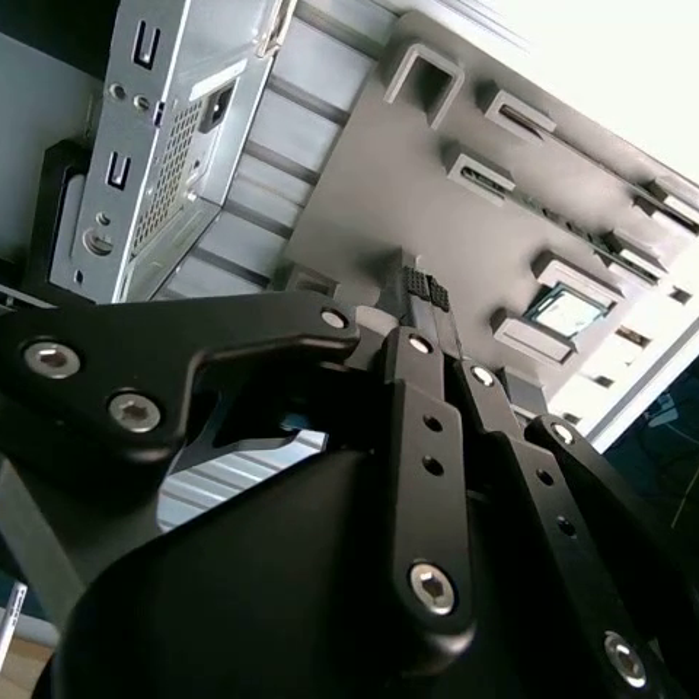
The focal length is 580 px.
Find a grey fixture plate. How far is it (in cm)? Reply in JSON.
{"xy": [386, 197], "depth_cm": 34.5}
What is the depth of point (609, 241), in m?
0.348
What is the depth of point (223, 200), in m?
0.350
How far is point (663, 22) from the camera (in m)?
0.293
